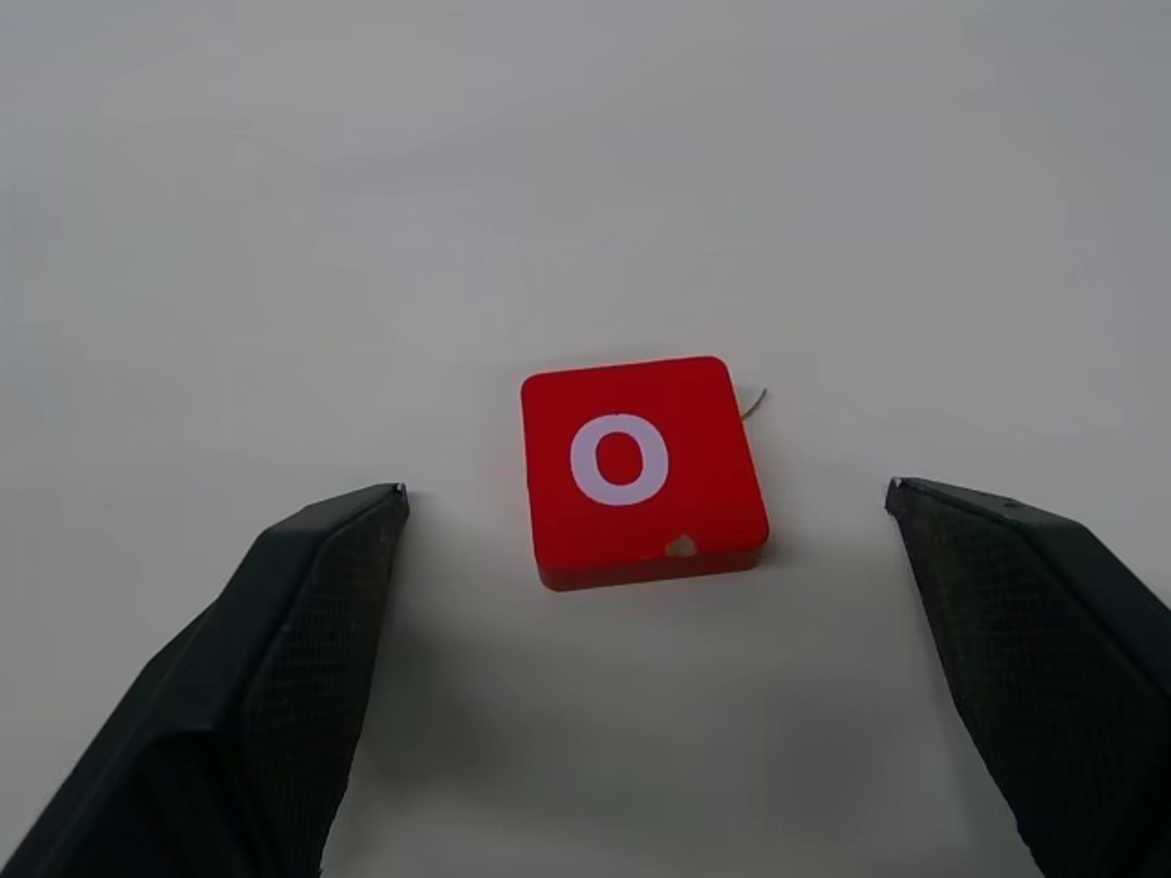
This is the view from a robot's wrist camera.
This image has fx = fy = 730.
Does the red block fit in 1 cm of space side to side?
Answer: No
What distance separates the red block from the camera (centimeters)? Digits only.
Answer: 10.3
